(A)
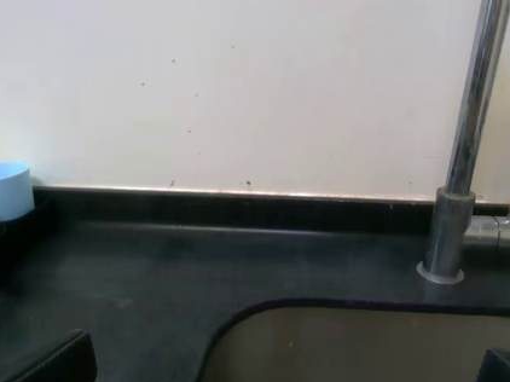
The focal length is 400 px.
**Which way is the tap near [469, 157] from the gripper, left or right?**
right

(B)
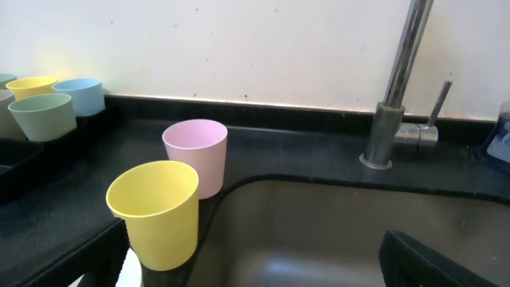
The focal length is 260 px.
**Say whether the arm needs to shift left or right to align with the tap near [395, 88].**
right

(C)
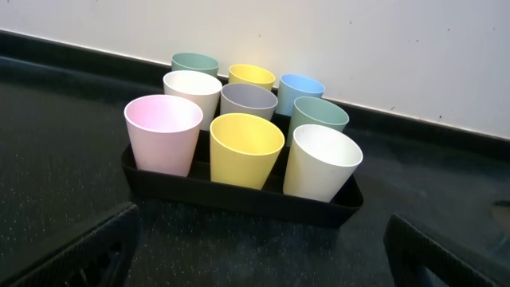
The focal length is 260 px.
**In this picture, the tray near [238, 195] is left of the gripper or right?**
left

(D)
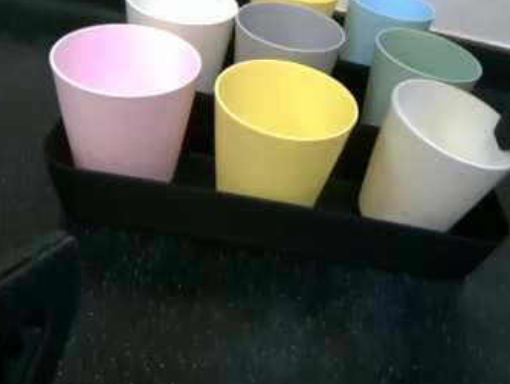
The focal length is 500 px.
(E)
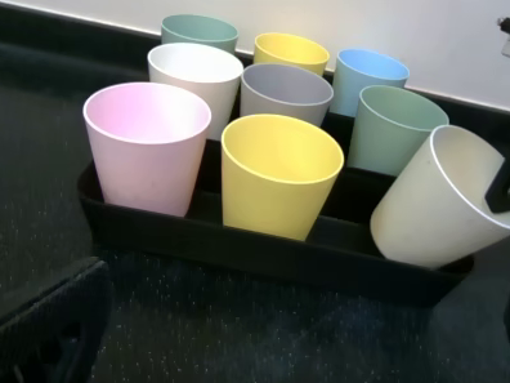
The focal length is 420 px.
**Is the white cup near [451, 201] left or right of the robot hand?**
right

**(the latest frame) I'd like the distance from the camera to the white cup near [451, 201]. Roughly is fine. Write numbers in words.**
twenty-four centimetres

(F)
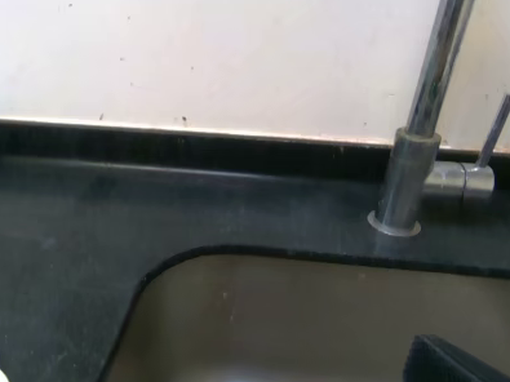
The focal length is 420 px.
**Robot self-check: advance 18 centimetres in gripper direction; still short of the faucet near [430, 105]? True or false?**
true

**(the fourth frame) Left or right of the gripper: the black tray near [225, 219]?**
left

